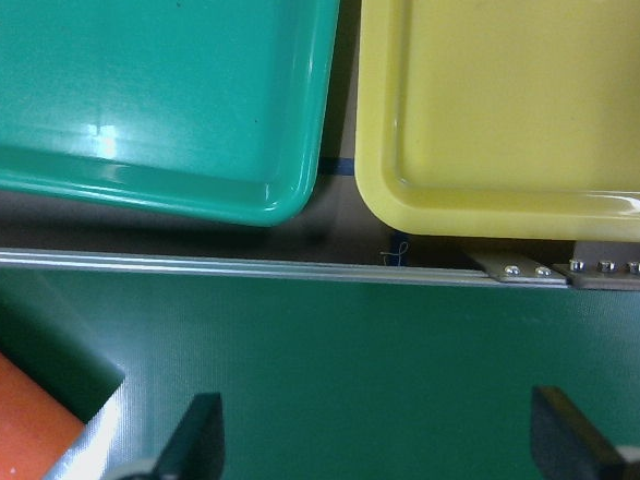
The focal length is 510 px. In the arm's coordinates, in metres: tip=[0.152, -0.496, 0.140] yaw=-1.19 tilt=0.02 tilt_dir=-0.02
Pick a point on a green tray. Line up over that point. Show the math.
Green tray: at (157, 84)
Where the gripper would land: (360, 329)
Gap right in the picture ≈ -0.107 m
Gap up in the picture ≈ 0.124 m
Picture right, in the arm's axes = (cos(yaw), sin(yaw)) = (cos(-1.19), sin(-1.19)) = (0.372, -0.928)
Picture up, in the arm's axes = (-sin(yaw), cos(yaw)) = (0.928, 0.372)
Move = gap right · picture right + gap up · picture up = -0.107 · (0.372, -0.928) + 0.124 · (0.928, 0.372) = (0.075, 0.145) m
New position = tip + move = (0.152, -0.496) + (0.075, 0.145) = (0.227, -0.351) m
Length of the move = √(0.075² + 0.145²) = 0.163 m
Already lined up (within 0.02 m)? 0.163 ≥ 0.02, so no
